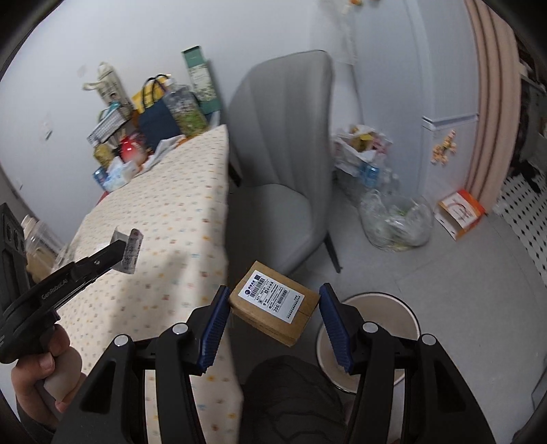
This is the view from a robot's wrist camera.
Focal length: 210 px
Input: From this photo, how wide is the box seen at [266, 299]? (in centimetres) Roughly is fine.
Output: 4
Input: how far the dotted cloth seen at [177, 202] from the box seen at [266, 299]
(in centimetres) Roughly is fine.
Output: 31
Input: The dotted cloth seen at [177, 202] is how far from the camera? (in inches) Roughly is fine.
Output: 14
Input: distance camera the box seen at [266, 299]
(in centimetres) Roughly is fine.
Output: 11
